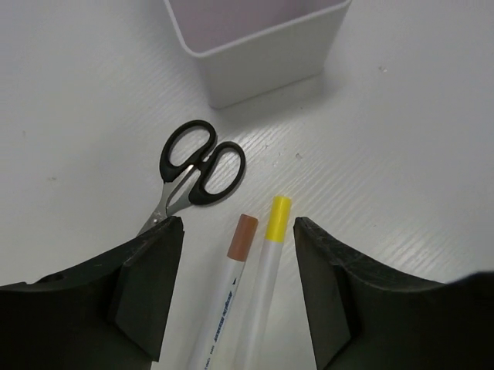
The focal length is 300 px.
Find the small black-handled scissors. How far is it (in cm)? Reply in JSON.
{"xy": [174, 175], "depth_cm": 21.2}
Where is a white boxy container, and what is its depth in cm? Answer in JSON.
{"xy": [251, 46], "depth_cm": 16.2}
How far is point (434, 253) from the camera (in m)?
0.202
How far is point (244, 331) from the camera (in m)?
0.198
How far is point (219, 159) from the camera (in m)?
0.217
